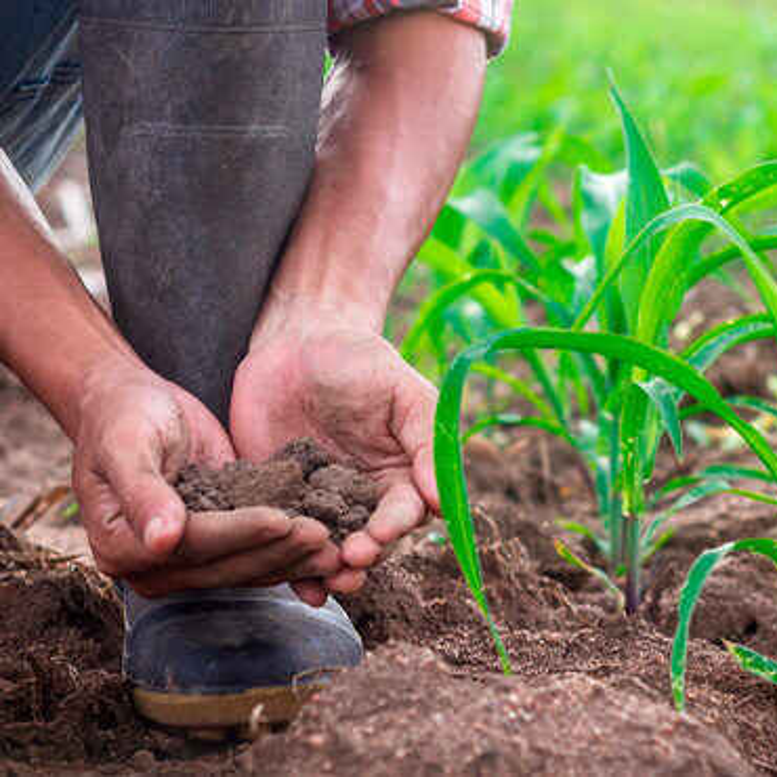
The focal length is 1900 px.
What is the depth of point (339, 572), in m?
1.158
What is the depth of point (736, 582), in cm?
141.5
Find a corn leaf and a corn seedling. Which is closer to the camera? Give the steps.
Corn leaf: at (563, 343), depth ~ 107.8 cm
Corn seedling: at (618, 301), depth ~ 139.7 cm
Depths: 107.8 < 139.7
Closer: corn leaf
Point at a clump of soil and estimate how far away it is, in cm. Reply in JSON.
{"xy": [286, 488], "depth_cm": 117.5}
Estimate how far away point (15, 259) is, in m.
1.250
